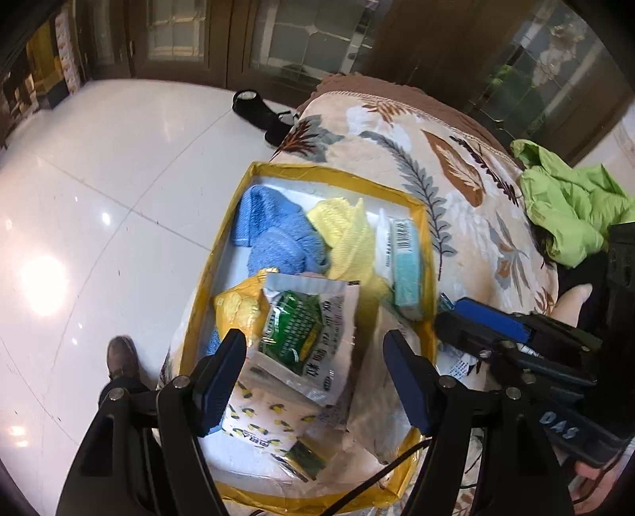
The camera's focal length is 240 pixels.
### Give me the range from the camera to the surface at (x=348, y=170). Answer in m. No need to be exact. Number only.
0.29

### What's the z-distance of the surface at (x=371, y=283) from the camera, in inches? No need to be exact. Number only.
7

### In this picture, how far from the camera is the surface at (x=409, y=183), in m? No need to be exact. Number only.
0.30

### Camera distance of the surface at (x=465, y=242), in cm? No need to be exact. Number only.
29

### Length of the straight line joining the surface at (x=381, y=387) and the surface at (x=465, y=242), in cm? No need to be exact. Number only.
24

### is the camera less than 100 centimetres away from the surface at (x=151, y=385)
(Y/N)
Y

